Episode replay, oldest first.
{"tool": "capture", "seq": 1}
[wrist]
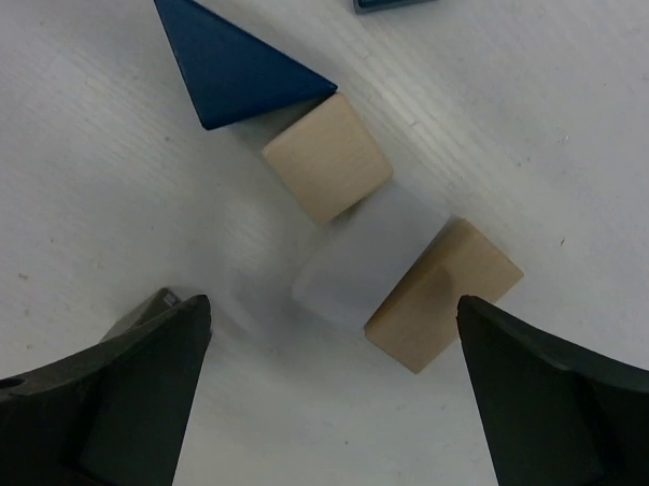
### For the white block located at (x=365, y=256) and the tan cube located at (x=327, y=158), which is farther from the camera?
the white block

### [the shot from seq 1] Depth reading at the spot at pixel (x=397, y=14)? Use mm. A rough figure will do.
125 mm

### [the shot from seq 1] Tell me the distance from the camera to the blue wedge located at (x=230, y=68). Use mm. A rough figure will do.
113 mm

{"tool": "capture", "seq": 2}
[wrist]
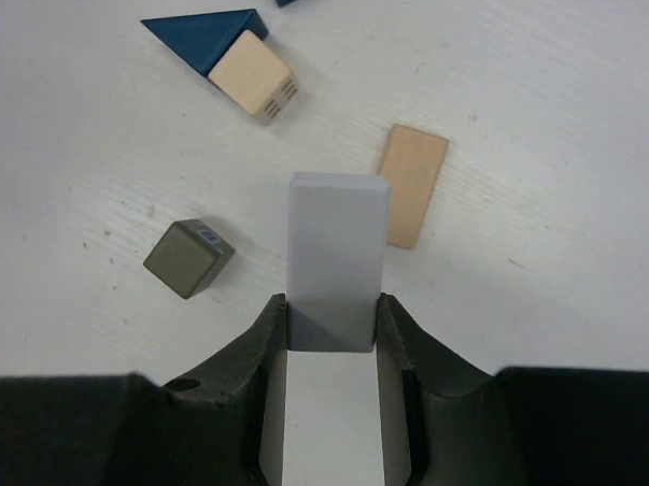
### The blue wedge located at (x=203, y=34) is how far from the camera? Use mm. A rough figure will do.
199 mm

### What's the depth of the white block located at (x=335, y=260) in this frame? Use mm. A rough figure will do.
124 mm

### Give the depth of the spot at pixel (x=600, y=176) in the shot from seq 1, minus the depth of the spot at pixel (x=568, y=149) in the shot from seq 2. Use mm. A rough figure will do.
-65 mm

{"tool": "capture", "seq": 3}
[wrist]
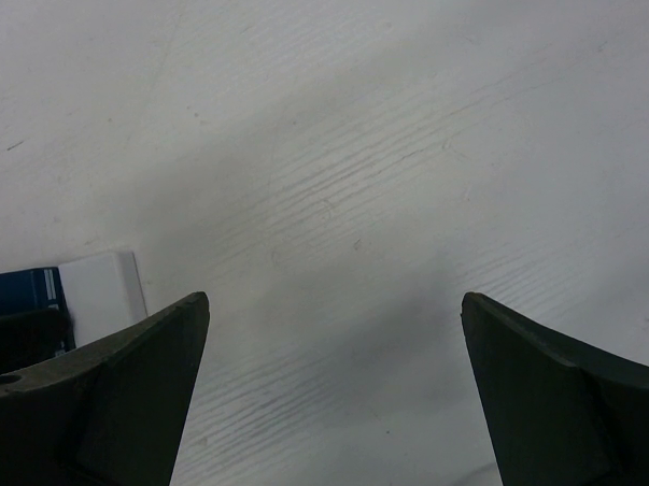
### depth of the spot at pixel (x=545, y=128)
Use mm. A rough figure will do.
178 mm

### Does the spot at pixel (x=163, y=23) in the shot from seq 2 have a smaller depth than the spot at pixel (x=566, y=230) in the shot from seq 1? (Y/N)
N

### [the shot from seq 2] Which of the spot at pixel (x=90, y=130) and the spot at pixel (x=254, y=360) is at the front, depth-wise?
the spot at pixel (x=254, y=360)

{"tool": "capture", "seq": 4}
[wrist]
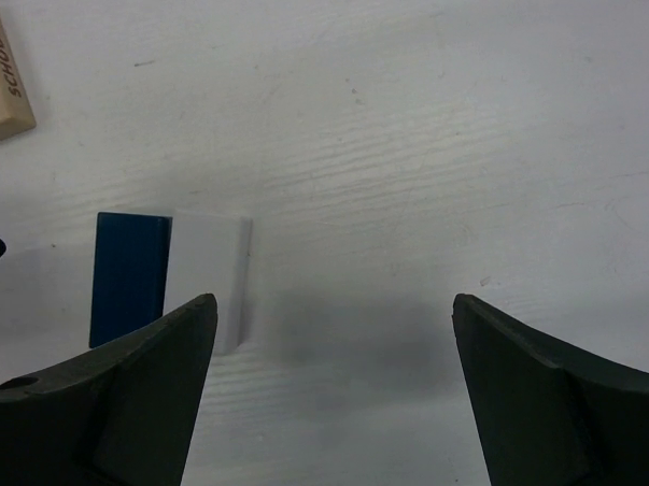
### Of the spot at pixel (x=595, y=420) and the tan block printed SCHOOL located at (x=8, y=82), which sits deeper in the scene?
the tan block printed SCHOOL located at (x=8, y=82)

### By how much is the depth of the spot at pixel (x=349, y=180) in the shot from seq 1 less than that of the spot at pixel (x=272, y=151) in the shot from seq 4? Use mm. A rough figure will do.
51 mm

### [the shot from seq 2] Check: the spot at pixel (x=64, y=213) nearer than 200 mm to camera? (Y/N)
N

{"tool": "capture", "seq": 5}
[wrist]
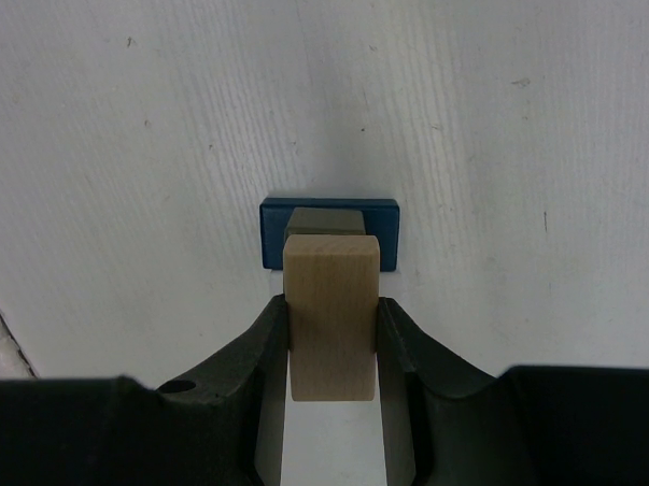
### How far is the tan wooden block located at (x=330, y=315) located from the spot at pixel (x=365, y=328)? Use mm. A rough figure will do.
12 mm

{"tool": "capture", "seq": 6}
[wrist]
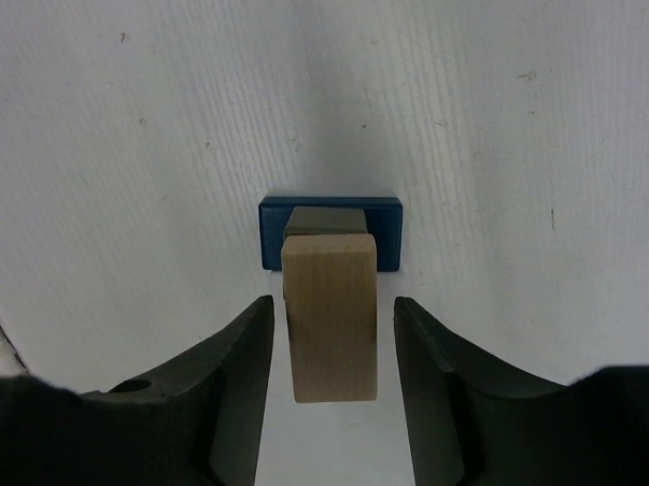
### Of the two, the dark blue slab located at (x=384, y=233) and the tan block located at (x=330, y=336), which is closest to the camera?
the tan block

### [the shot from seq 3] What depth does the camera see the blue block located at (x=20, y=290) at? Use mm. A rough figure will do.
191 mm

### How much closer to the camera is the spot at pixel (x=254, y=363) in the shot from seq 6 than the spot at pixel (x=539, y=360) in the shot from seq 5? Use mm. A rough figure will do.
102 mm

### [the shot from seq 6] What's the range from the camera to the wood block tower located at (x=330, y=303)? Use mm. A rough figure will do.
137 mm

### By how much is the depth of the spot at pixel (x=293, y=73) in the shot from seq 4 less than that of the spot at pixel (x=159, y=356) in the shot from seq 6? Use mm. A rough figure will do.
37 mm

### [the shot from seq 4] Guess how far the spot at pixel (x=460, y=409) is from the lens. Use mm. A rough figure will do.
176 mm

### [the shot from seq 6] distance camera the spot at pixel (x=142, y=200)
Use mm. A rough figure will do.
188 mm

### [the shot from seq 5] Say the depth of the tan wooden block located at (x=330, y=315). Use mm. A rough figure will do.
138 mm

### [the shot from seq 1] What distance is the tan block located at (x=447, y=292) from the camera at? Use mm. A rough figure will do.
142 mm

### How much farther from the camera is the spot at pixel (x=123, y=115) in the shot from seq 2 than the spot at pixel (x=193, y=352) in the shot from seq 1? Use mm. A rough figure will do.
96 mm

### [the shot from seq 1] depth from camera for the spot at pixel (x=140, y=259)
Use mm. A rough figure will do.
155 mm

